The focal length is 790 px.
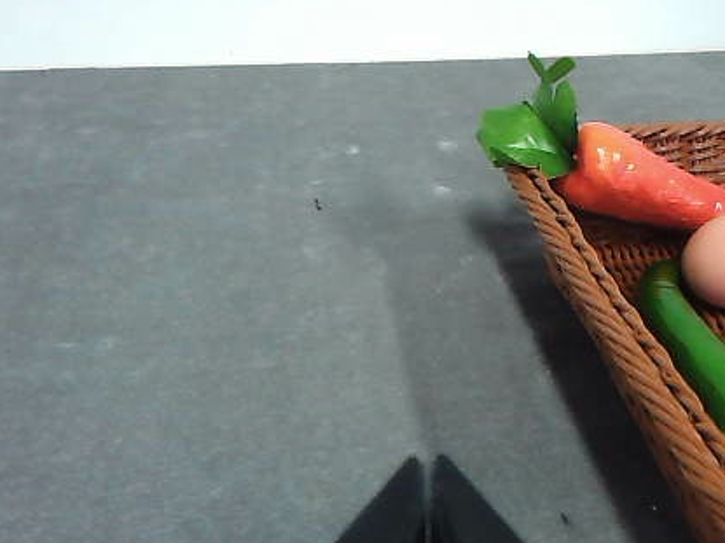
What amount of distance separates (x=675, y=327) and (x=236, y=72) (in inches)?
19.75

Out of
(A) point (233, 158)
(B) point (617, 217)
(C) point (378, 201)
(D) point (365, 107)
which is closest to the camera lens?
(B) point (617, 217)

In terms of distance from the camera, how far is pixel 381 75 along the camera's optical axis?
698 millimetres

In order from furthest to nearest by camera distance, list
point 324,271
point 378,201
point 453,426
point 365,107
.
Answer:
point 365,107 → point 378,201 → point 324,271 → point 453,426

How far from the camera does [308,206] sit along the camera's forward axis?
1.577 ft

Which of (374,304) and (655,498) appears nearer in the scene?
(655,498)

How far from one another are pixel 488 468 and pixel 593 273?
8.3 centimetres

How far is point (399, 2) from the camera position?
70.4cm

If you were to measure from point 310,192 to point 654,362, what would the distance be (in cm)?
29.4

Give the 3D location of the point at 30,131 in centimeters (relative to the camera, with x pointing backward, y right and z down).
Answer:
(-59.2, -23.5, -9.9)

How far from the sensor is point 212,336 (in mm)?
371

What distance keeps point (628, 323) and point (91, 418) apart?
0.210 meters

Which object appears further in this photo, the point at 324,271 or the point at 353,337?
the point at 324,271

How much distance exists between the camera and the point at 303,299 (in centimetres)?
39.5

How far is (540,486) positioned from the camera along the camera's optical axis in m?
0.284

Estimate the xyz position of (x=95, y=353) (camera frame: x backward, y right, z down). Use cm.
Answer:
(-36.1, -11.7, 3.6)

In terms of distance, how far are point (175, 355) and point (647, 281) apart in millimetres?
213

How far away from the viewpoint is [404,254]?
43.0 centimetres

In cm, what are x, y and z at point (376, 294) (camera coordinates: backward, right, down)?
(-39.6, 0.7, 1.1)

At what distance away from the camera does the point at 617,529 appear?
0.869 feet

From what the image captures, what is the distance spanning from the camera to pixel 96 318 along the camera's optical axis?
385mm

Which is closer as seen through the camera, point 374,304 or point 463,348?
point 463,348

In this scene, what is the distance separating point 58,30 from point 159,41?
8.1cm
